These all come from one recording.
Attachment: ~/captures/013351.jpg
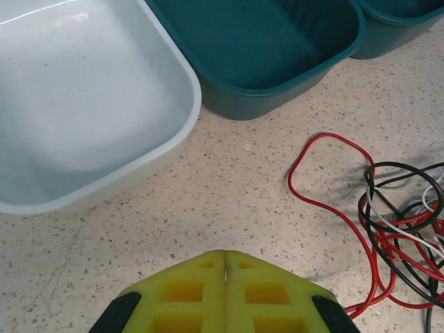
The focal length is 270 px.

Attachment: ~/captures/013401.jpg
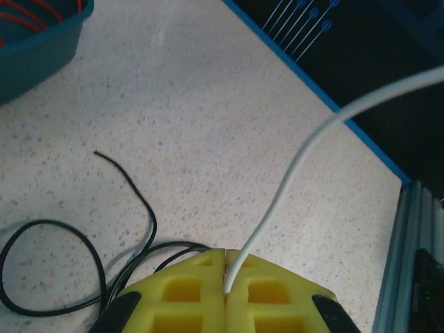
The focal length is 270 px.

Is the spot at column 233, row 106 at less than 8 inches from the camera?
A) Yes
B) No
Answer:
B) No
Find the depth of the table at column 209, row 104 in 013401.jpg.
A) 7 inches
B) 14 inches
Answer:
B) 14 inches
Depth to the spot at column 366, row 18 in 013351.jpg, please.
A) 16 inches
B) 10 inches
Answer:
B) 10 inches
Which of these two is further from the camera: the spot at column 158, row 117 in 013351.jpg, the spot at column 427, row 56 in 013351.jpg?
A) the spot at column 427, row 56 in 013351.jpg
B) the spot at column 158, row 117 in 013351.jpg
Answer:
A) the spot at column 427, row 56 in 013351.jpg
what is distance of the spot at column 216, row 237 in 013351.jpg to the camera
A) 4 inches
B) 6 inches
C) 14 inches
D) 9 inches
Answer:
D) 9 inches
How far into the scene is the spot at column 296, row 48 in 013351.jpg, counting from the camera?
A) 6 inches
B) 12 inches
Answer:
B) 12 inches
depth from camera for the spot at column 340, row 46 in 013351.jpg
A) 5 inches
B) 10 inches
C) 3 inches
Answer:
B) 10 inches
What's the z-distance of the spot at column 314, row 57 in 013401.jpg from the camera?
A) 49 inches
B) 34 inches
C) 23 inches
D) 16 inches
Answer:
C) 23 inches
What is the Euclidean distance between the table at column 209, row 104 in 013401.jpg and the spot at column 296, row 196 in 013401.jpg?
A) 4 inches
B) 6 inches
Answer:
B) 6 inches
